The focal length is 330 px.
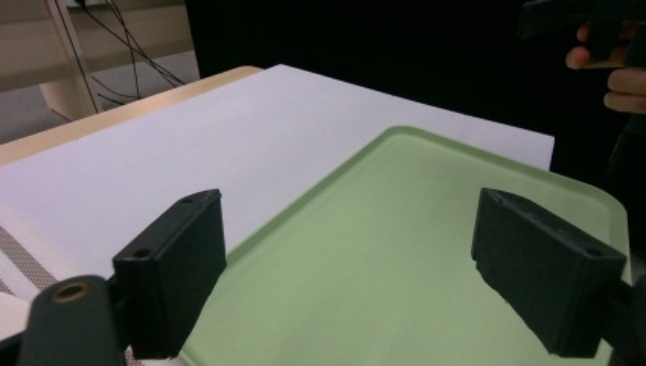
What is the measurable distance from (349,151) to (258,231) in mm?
193

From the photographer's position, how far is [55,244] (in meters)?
0.282

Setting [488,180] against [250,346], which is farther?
[488,180]

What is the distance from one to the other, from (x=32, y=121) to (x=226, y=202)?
1.212m

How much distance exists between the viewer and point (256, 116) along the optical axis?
50.8 cm

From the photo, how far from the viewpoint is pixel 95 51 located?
1226mm

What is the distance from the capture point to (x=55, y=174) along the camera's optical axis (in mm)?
360

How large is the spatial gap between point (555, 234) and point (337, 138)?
40.6cm

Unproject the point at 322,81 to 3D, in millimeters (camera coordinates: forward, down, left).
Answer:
(647, -199, 2)

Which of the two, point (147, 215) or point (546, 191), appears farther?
point (546, 191)

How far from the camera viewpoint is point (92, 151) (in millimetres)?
402

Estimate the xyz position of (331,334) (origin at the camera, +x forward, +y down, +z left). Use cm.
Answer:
(22.9, 10.5, -0.6)

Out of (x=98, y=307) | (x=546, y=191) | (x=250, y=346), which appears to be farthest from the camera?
(x=546, y=191)

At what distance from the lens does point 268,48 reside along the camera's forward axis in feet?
3.504

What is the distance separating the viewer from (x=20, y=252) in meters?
0.272

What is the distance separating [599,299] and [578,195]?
39.8cm

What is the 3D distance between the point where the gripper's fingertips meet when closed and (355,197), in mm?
244

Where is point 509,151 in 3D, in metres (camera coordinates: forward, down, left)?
(0.456, -0.044, -0.258)

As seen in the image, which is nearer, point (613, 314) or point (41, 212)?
point (613, 314)

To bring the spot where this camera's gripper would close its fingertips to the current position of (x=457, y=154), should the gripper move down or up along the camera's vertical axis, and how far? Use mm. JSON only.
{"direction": "up", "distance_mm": 46}

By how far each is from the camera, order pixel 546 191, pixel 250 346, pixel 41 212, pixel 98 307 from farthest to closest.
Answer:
pixel 546 191 → pixel 41 212 → pixel 250 346 → pixel 98 307

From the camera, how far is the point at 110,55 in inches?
49.91

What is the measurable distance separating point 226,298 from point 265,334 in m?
0.043

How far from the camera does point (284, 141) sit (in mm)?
454

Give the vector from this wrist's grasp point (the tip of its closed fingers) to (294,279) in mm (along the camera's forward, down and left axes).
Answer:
(151, 70, 32)

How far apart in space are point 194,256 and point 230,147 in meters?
0.374

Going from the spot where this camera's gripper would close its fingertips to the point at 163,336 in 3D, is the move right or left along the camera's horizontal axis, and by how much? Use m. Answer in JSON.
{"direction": "left", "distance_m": 0.041}
